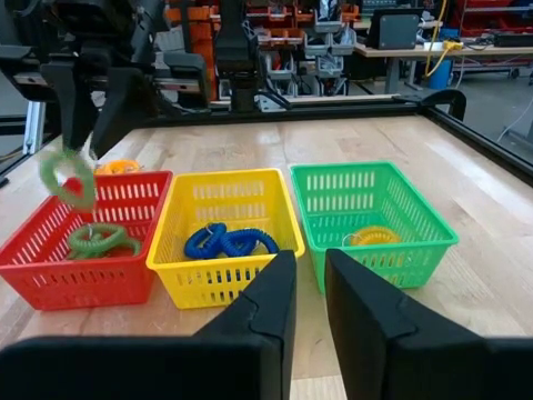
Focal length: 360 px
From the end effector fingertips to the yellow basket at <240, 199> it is 28 cm.
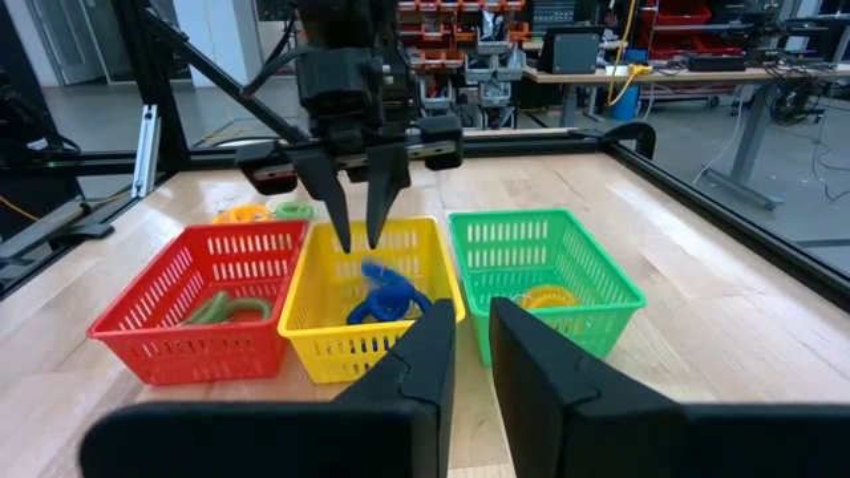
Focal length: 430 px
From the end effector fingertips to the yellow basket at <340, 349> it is 17 cm.
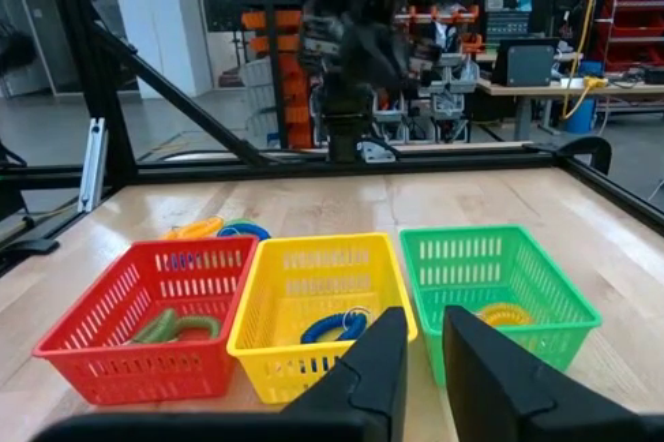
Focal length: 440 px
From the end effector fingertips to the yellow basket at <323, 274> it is 28 cm.
